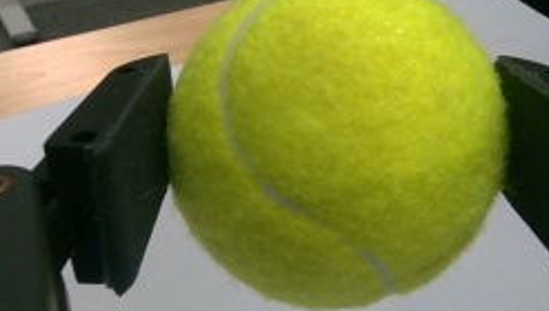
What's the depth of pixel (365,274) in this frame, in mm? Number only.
91

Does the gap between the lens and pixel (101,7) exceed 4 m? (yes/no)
no

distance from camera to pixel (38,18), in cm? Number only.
154.4

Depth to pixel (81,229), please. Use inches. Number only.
3.2

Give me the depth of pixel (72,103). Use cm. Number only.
34.7

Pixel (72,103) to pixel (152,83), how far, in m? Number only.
0.276

